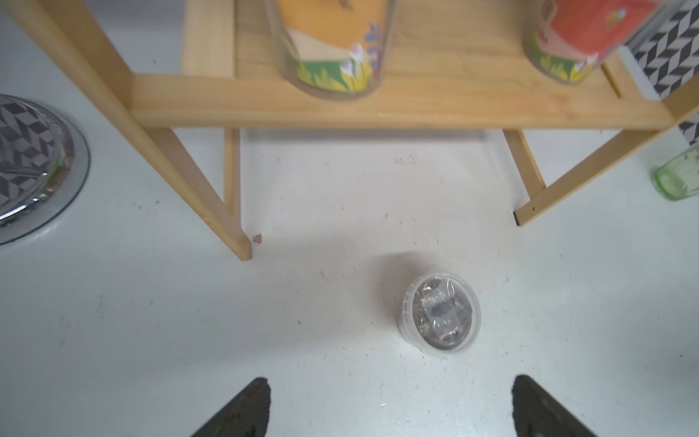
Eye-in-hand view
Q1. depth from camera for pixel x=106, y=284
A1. 25.9cm

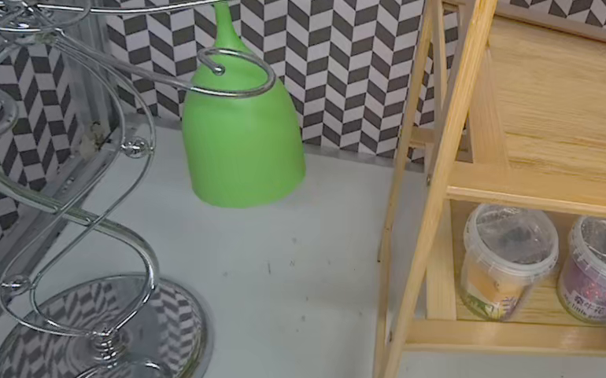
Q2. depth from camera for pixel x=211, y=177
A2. 46.3cm

